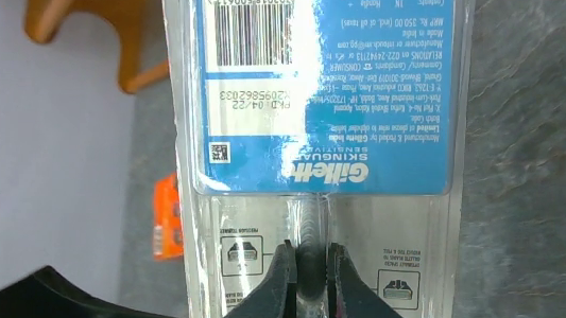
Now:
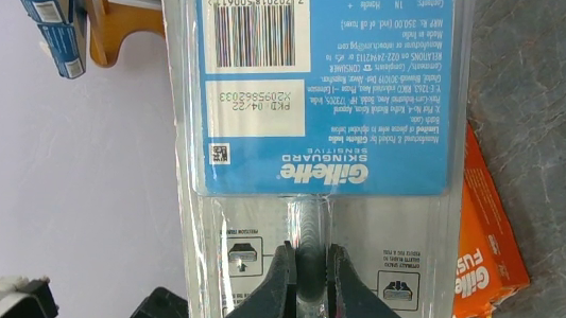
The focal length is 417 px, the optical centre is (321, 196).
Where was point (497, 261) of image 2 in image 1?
hidden
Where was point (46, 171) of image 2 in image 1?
out of view
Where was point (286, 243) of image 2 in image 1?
moved
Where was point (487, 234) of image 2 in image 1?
hidden
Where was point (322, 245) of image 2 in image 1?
moved
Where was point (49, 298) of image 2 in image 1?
moved
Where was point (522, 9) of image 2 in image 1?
hidden
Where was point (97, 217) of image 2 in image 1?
out of view
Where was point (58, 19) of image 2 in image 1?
out of view
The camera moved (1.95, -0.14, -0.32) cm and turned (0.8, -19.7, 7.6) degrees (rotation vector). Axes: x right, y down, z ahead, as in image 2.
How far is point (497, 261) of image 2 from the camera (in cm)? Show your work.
In image 1: hidden, so can't triangulate
Depth ~ 25.3 cm
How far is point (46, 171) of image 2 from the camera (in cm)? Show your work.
In image 1: out of view, so can't triangulate
Depth ~ 66.8 cm
